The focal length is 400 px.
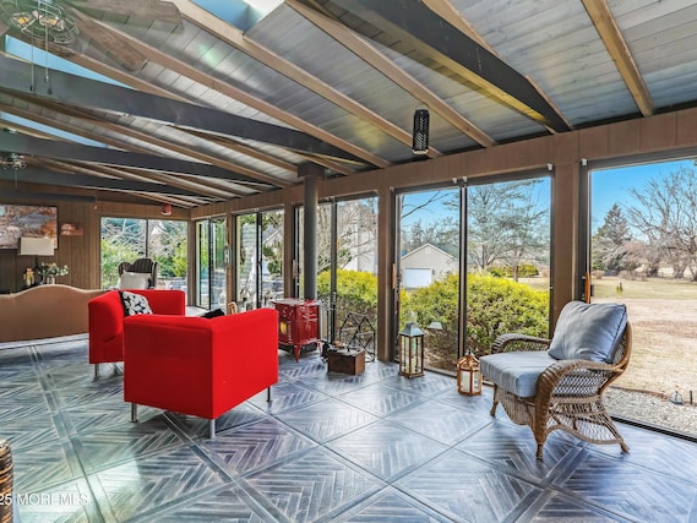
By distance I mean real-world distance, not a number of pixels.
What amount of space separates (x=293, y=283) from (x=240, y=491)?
4713 millimetres

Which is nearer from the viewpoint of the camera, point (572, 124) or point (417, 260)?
point (572, 124)

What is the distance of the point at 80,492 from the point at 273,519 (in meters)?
1.19

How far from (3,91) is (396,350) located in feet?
16.3

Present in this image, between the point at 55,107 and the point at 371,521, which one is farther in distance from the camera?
the point at 55,107

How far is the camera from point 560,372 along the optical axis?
2.71 meters

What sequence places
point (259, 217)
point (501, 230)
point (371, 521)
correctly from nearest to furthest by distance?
point (371, 521), point (501, 230), point (259, 217)

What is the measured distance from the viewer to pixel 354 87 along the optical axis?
3.45 metres

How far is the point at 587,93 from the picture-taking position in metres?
3.11

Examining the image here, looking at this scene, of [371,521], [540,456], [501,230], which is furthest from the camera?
[501,230]

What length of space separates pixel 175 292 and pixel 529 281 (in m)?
4.48

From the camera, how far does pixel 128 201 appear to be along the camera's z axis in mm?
9938

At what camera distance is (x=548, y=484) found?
2.46 m

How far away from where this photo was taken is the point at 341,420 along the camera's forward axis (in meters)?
3.39

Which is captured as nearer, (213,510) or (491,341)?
(213,510)

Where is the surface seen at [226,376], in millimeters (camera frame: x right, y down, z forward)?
(-936, 883, 3121)

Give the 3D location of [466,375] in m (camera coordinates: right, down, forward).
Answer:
(1.22, 1.17, 4.12)

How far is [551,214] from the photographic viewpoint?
3.85m

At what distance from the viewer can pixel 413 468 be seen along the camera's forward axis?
2.64 meters

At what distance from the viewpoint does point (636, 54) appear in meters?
2.55

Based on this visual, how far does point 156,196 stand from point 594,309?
946 centimetres

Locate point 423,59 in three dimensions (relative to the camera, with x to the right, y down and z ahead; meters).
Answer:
(0.53, -1.42, 2.81)

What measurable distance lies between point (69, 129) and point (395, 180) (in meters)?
4.39
